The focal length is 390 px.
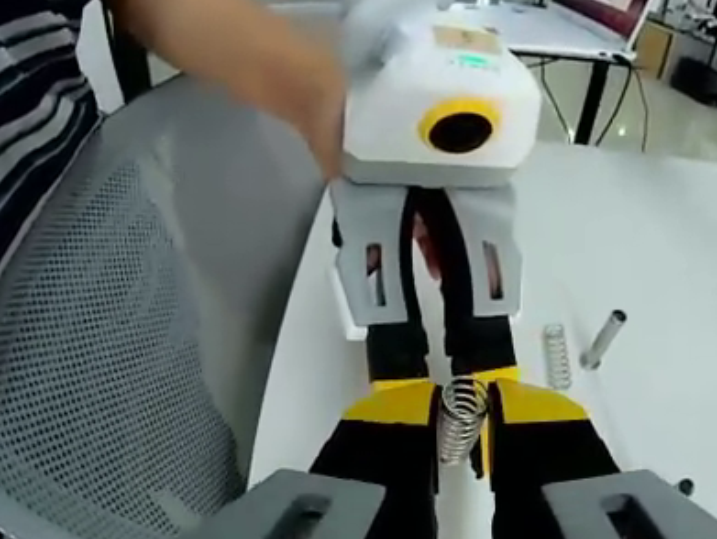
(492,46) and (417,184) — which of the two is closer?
(492,46)

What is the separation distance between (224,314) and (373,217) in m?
0.173

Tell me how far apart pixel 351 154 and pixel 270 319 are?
8.30 inches

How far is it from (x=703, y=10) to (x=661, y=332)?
5543 mm

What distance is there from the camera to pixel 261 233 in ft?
1.115

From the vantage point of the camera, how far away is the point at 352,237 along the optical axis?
16.0cm

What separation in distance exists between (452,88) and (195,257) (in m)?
0.225

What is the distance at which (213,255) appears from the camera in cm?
28.7

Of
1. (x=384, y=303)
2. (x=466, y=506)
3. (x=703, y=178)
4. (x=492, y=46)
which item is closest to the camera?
(x=492, y=46)

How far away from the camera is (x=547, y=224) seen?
1.201ft

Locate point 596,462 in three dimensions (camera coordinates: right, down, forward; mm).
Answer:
(44, 41, 60)

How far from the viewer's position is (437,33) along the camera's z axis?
112 millimetres

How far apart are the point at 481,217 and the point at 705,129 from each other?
13.560 ft

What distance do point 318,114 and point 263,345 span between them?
188mm

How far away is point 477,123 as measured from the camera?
0.121m

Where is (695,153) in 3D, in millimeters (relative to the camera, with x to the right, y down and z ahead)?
(2592, -851, 2082)

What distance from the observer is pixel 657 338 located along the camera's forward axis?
0.821 ft

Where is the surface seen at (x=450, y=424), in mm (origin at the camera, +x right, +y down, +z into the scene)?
(28, 53, 121)

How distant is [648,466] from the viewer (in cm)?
18.0

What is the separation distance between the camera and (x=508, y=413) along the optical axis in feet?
0.289

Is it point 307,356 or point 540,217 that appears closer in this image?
point 307,356

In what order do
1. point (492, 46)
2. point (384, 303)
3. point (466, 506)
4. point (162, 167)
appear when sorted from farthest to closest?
1. point (162, 167)
2. point (466, 506)
3. point (384, 303)
4. point (492, 46)

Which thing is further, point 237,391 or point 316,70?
point 237,391
